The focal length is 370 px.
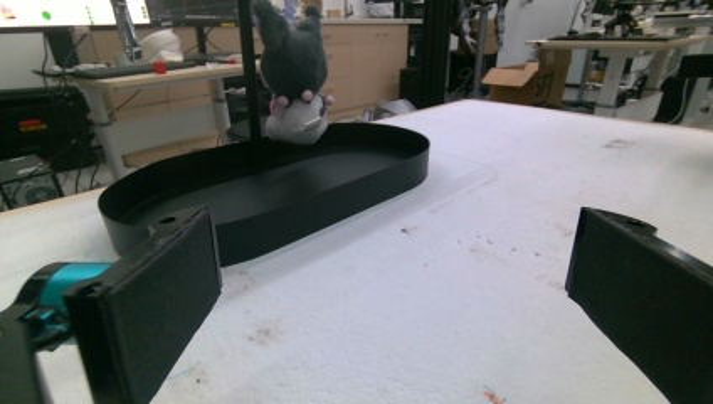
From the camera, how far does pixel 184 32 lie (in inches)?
73.46

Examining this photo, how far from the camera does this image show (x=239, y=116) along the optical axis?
2705 mm

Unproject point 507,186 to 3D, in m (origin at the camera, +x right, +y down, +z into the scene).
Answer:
(0.139, -0.015, 0.338)

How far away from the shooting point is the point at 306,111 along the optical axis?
1.110 feet

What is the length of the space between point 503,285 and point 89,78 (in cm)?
145.3

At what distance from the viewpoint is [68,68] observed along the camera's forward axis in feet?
4.55

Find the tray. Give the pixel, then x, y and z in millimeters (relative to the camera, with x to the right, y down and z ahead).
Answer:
[353, 191], at (-2, -8, 280)

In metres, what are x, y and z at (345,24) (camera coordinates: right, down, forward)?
(-0.090, -1.416, 2.905)

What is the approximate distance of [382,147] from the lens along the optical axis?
0.43 meters

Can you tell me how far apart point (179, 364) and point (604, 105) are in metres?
2.17

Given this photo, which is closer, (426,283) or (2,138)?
(426,283)

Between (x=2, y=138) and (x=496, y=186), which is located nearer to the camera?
(x=496, y=186)

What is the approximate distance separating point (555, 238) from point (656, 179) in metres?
0.18

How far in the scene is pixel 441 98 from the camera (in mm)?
1536

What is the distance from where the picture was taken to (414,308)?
0.19 meters

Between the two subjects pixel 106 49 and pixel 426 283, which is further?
pixel 106 49

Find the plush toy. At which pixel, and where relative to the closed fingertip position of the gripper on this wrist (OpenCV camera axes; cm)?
(291, 64), offset (-6.6, -12.5, 20.1)

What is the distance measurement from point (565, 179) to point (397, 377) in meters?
0.28

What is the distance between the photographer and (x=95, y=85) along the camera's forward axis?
1.17 m
